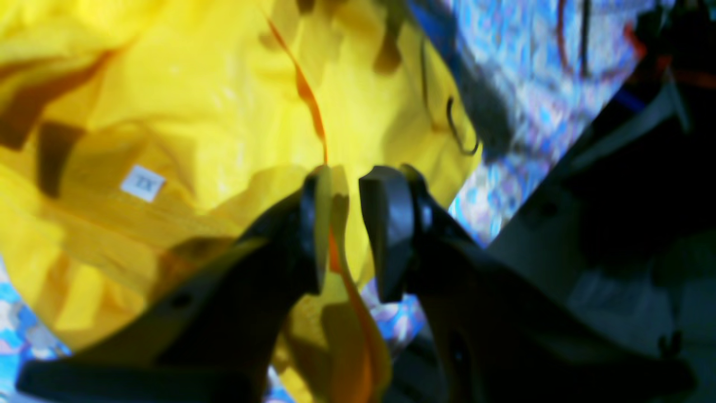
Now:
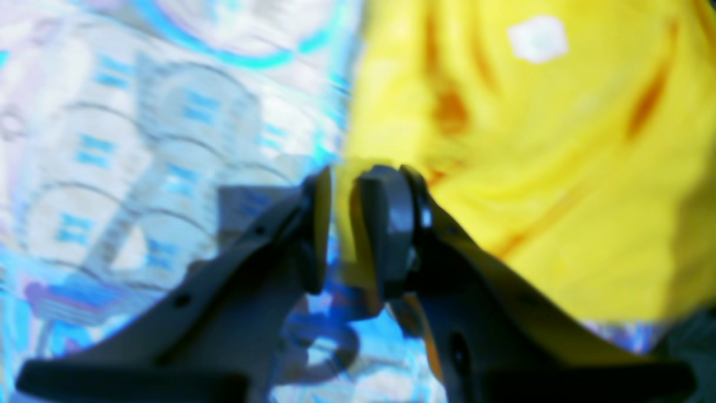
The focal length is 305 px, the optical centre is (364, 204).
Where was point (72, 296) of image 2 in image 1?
out of view
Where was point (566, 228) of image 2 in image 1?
hidden
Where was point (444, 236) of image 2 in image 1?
on the gripper
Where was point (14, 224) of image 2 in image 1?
out of view
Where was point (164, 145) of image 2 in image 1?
out of view
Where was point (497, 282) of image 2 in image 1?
on the gripper
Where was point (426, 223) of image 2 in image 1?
on the gripper
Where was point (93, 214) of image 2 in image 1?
out of view
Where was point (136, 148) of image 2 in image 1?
out of view
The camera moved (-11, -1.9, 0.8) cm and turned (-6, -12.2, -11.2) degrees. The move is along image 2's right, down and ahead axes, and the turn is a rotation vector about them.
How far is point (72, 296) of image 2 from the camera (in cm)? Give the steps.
Match in image 1: out of view, so can't triangulate
Depth by eye: about 11.5 cm
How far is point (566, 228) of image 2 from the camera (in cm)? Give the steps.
Match in image 1: hidden, so can't triangulate
Depth by eye: about 14.8 cm
